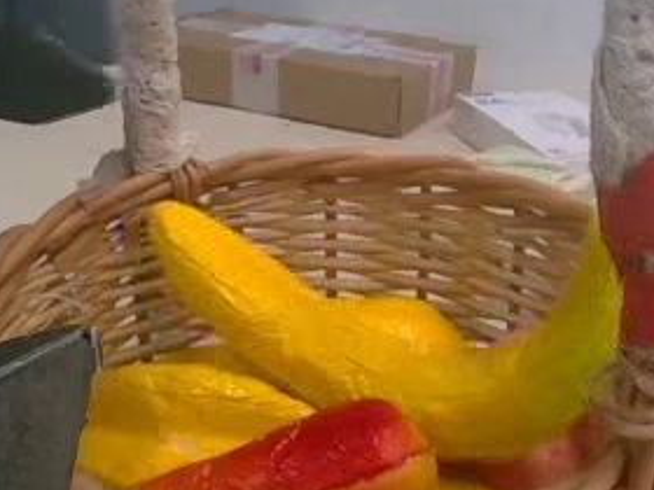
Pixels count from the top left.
Prompt: How far is the point at (393, 64) from me, looking through this camera?
Response: Estimated at 761 mm.

Prompt: Which lies at a shorter distance from the camera: the point at (648, 337) or the point at (515, 199)?
Response: The point at (648, 337) is nearer.

Prompt: Is the point at (393, 92) further back in the scene than the point at (491, 180)?
Response: Yes

Prompt: how far between the point at (648, 337) and the point at (393, 92)
Response: Just about 588 mm.

Prompt: So how far away from us is the point at (367, 320) in this picture?
Response: About 307 mm.

